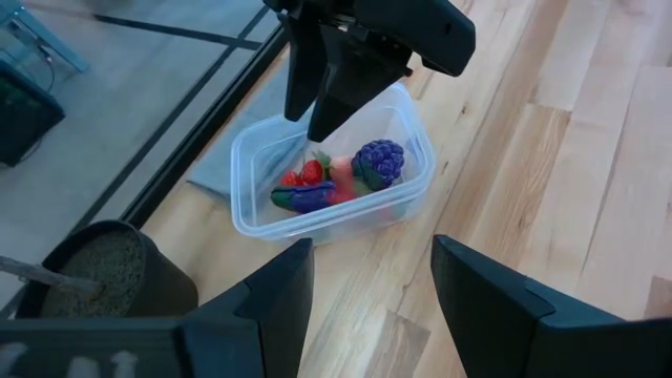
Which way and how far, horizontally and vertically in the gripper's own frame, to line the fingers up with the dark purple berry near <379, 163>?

Right: 2.7 centimeters, down: 2.9 centimeters

